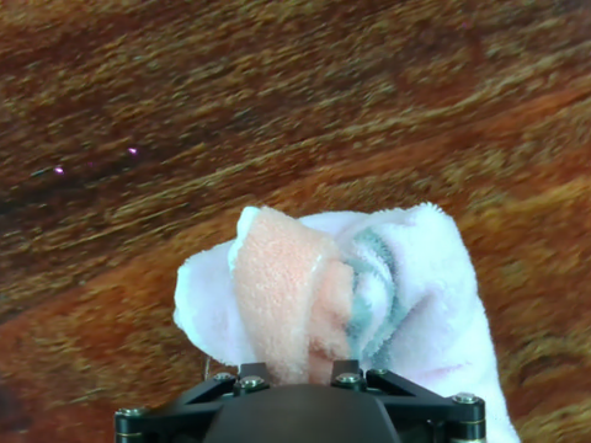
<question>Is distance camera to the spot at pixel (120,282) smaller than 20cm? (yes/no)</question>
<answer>no</answer>
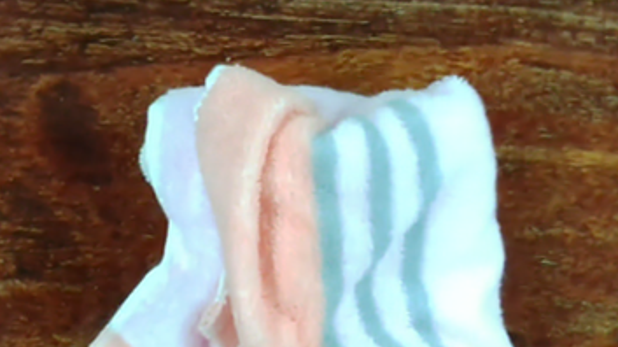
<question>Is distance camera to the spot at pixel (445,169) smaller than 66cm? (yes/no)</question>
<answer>yes</answer>
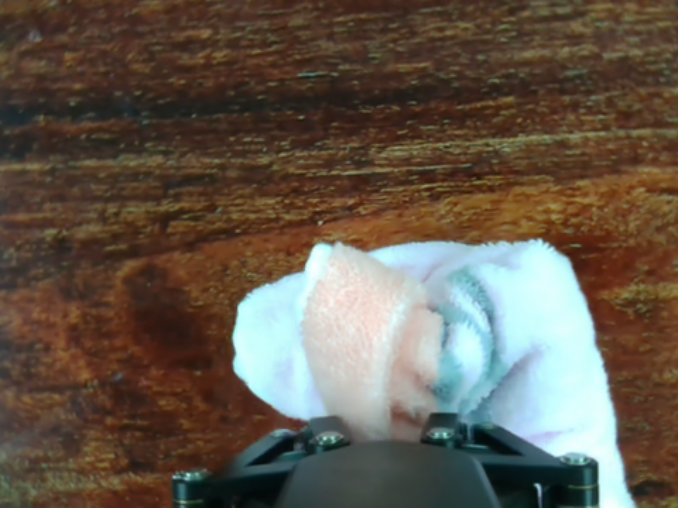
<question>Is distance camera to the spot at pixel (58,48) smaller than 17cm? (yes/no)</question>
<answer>no</answer>
